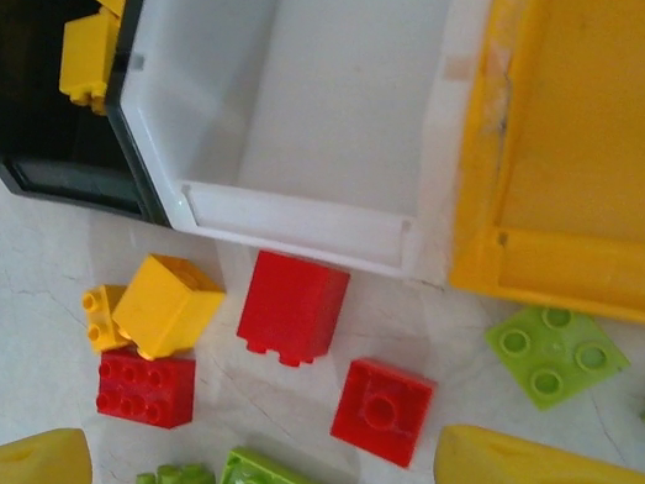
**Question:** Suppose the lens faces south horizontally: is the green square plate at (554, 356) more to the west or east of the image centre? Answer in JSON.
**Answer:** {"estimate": "west"}

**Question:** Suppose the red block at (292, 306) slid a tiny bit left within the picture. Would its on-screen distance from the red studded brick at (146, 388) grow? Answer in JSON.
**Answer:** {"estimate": "no"}

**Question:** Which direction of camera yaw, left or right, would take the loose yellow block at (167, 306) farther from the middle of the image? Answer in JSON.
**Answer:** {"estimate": "right"}

